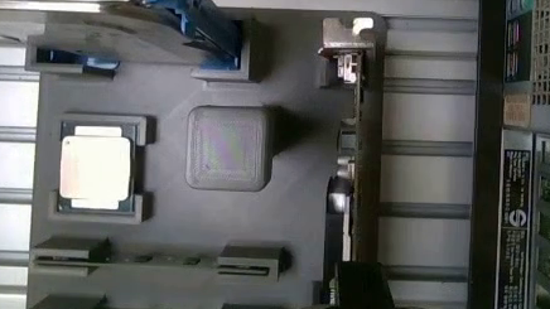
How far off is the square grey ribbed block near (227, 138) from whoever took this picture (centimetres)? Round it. It's 17cm away.
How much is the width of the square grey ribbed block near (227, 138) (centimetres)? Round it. That'd be about 3cm.
